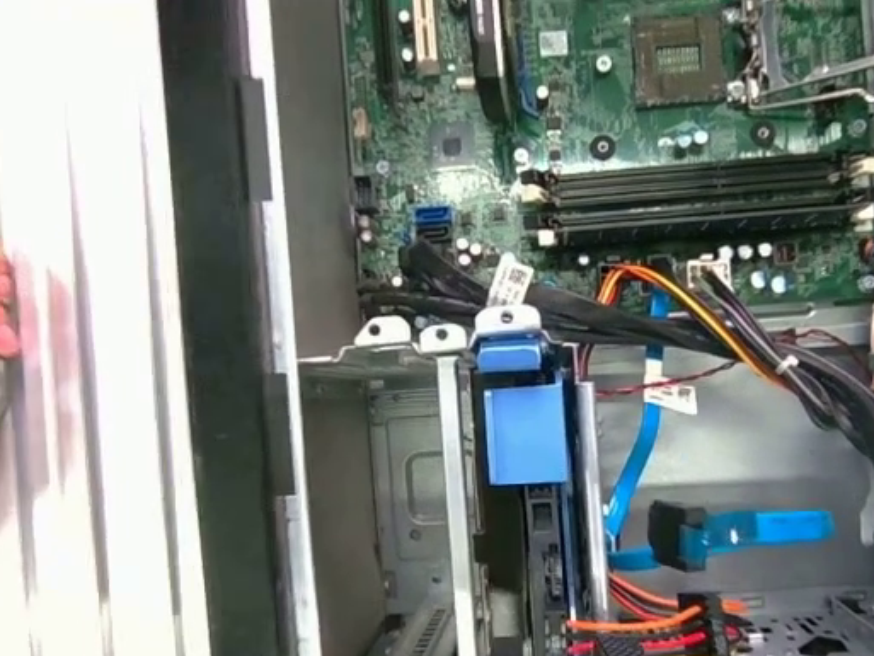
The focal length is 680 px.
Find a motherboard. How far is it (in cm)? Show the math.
Location: (576, 133)
Edge pixels: (351, 149), (871, 149)
Size in the image = 871 - 351 = 520 px
True size ≈ 24.3 cm
Distance = focal length × true size / size in the image = 680 × 24.3 / 520 = 31.8 cm
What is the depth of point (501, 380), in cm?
18.5
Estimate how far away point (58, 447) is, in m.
0.353
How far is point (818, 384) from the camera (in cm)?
26.0
